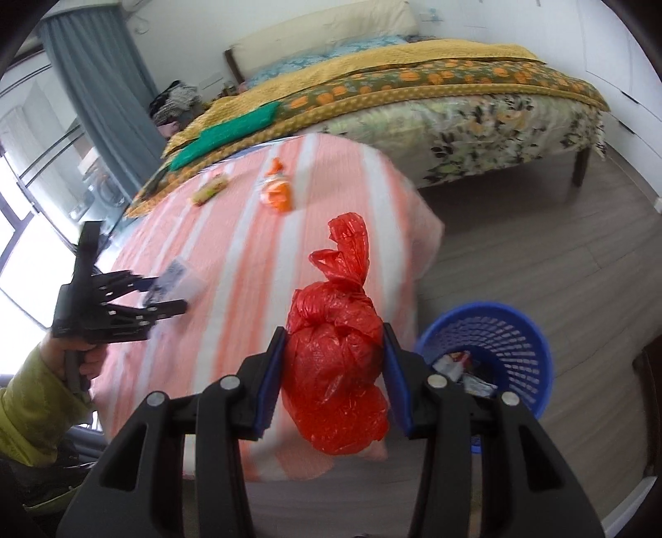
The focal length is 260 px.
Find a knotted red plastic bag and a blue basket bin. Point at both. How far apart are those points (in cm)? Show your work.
Knotted red plastic bag: pixel (335, 364), depth ≈ 10.1 cm
Blue basket bin: pixel (497, 344), depth ≈ 44.1 cm
Difference in the image plane ≈ 36.9 cm
Depth difference = 44.1 − 10.1 = 34.0 cm
Distance = √(difference in the image plane² + depth difference²) = √(36.9² + 34.0²) = 50.2 cm
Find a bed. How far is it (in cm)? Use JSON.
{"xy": [414, 83], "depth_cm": 48.4}
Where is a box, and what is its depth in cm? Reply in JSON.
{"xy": [176, 275], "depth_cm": 26.5}
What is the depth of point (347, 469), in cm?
50.2
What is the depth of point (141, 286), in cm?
26.9
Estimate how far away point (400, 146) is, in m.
0.575
